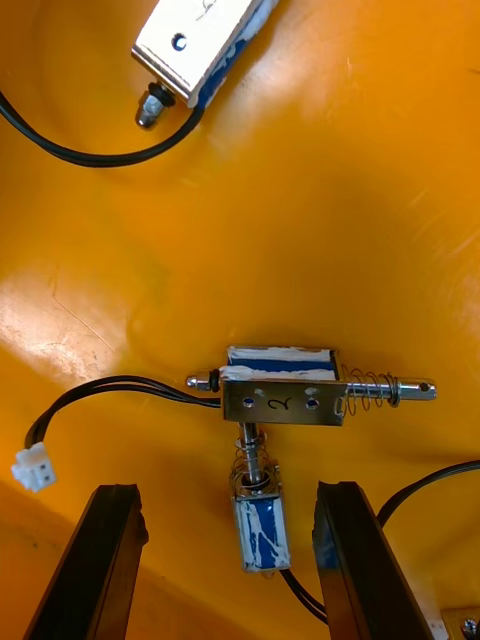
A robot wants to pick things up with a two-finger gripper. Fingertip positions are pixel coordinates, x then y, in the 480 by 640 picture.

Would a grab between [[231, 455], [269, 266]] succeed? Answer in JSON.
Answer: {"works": true}

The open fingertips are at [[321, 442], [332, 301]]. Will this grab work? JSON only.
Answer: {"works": true}

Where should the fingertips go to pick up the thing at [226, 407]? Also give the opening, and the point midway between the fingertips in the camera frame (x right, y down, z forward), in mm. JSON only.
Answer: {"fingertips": [[301, 430], [313, 314]], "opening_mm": 36, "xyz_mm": [20, 18, 104]}

